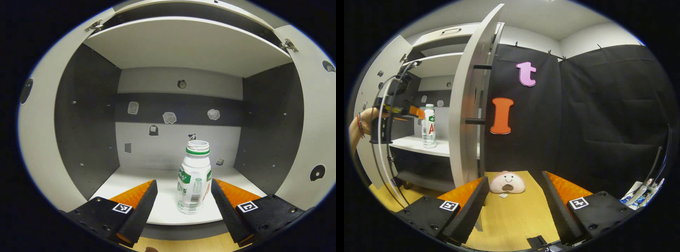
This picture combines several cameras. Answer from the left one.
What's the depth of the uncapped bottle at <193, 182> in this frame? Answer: Roughly 15.1 cm.
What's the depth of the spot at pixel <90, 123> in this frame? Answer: Roughly 23.8 cm.
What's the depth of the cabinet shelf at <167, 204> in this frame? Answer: Roughly 21.6 cm.
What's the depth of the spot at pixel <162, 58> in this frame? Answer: Roughly 29.7 cm.
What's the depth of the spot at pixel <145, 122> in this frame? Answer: Roughly 38.8 cm.
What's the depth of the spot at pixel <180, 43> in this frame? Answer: Roughly 19.7 cm.
